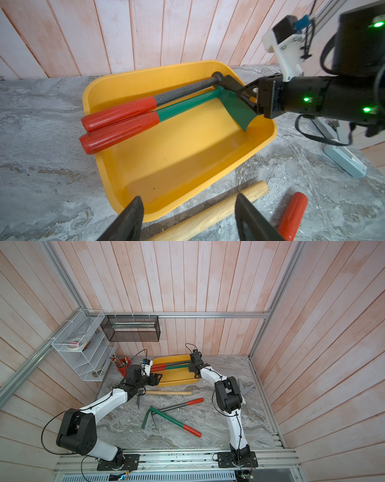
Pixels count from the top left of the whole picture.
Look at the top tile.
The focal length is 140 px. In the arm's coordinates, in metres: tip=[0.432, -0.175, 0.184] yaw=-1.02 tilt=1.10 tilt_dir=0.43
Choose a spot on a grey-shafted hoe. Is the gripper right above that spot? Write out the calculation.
Grey-shafted hoe: at (187, 88)
Going straight down, the gripper lands at: (170, 211)
Error right in the picture: about 0.021 m
Error up in the picture: about 0.221 m
Picture right, in the arm's axes = (cos(yaw), sin(yaw)) = (cos(-1.02), sin(-1.02)) = (0.523, -0.852)
Picture up, in the arm's axes = (-sin(yaw), cos(yaw)) = (0.852, 0.523)
Move = error right * picture right + error up * picture up = 0.021 * (0.523, -0.852) + 0.221 * (0.852, 0.523) = (0.199, 0.098) m
Goal = tip + move = (0.432, -0.175) + (0.199, 0.098) = (0.631, -0.077) m
Length of the move = sqrt(0.199^2 + 0.098^2) = 0.222 m
Lined up (within 0.02 m)? 0.222 >= 0.02, so no
